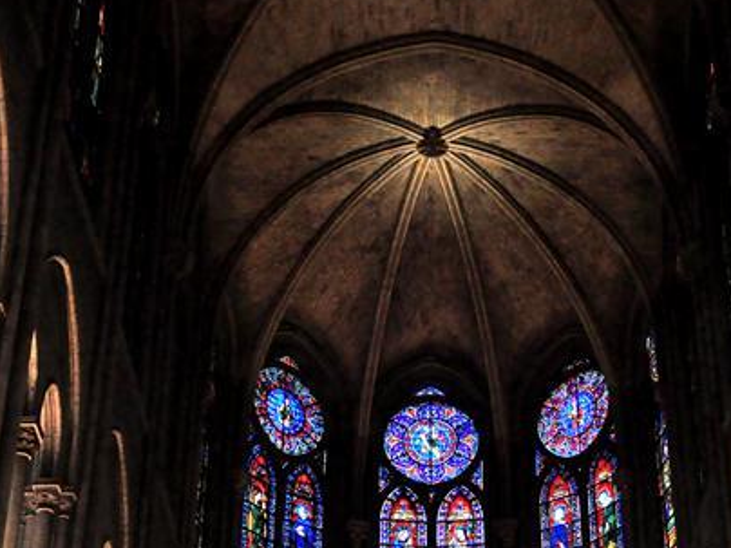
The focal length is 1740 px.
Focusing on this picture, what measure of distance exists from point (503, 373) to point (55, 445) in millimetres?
16943

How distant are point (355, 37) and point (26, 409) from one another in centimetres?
1304

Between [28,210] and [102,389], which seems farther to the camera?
[102,389]

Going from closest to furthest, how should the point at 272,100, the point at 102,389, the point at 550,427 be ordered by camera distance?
the point at 102,389 → the point at 272,100 → the point at 550,427

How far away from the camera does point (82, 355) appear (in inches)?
876

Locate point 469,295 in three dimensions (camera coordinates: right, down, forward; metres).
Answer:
(2.19, 0.46, 36.57)

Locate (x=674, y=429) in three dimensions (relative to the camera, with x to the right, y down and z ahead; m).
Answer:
(5.39, 2.72, 30.18)

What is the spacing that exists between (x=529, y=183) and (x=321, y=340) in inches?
236

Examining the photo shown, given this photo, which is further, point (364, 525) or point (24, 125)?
point (364, 525)

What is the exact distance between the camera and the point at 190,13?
29.4m

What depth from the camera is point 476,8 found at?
30452 mm

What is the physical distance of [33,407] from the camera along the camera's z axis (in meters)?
20.0

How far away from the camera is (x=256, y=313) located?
1388 inches

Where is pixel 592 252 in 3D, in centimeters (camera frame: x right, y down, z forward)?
(455, -44, 3475)

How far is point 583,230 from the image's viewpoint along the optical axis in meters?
34.5

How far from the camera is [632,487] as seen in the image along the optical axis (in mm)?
33128

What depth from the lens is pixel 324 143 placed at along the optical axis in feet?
109

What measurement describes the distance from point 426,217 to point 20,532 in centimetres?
1668

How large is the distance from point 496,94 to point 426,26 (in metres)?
2.35

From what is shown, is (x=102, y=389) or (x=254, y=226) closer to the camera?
(x=102, y=389)

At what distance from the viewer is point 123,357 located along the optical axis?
24.6m

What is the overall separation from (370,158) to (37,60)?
14.2 metres

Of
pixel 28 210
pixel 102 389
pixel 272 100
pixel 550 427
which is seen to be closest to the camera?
pixel 28 210
